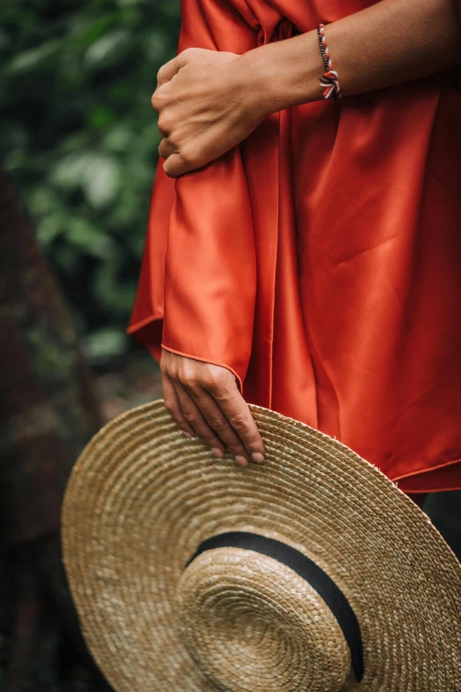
Measured from the camera, the bracelet at pixel <329, 72> is 26 inches away.
The range from the camera to pixel <416, 117> is 27 inches.
The picture puts pixel <343, 578> at a depth of 29 inches.
